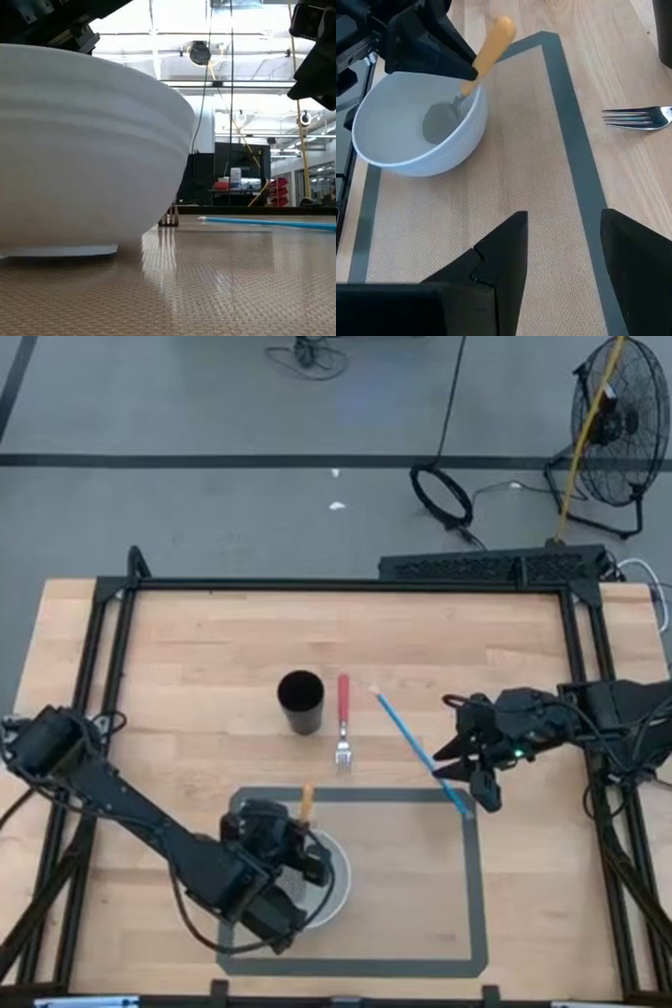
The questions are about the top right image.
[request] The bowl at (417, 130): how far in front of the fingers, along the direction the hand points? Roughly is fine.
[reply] Roughly 28 centimetres.
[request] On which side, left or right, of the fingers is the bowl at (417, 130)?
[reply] Left.
